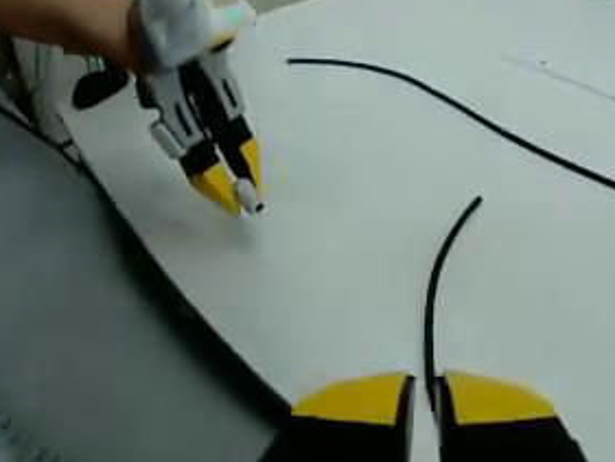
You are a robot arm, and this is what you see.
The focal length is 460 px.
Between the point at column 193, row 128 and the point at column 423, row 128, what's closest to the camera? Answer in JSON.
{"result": "point at column 193, row 128"}
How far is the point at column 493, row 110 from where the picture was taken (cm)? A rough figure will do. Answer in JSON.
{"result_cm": 52}
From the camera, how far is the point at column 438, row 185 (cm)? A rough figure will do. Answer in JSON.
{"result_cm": 44}
